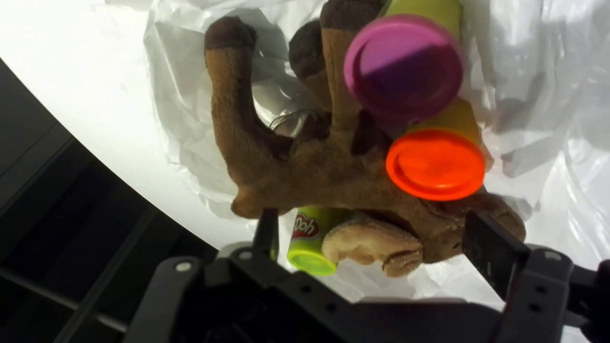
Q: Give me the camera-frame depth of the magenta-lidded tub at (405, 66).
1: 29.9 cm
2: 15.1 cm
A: 2
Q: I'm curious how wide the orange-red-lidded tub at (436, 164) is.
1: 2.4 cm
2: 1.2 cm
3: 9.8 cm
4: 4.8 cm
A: 4
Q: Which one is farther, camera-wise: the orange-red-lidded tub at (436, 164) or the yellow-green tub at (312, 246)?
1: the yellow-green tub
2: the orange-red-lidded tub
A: 1
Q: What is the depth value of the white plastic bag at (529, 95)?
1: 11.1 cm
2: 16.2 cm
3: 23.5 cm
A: 2
